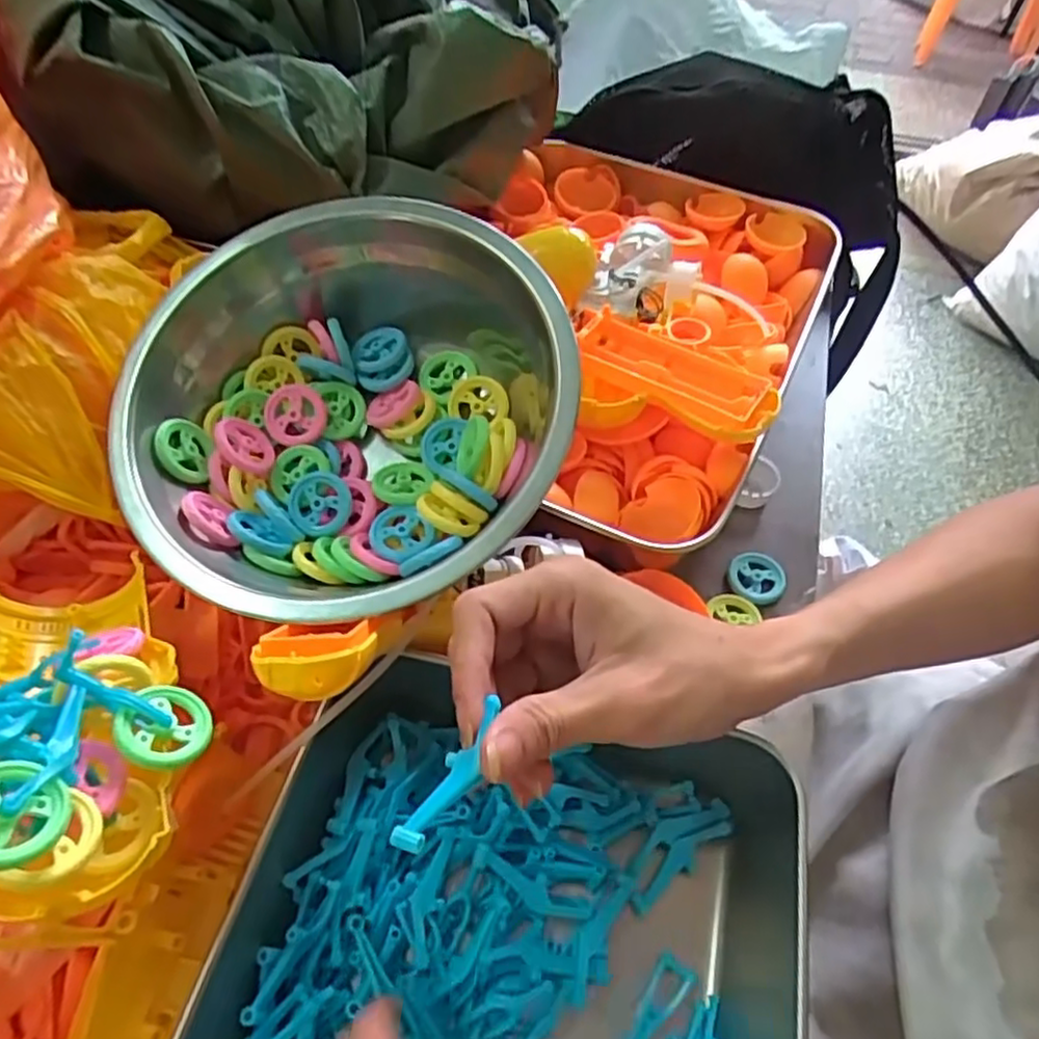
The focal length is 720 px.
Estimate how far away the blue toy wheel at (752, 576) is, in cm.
38.8
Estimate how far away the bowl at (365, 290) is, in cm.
32.3
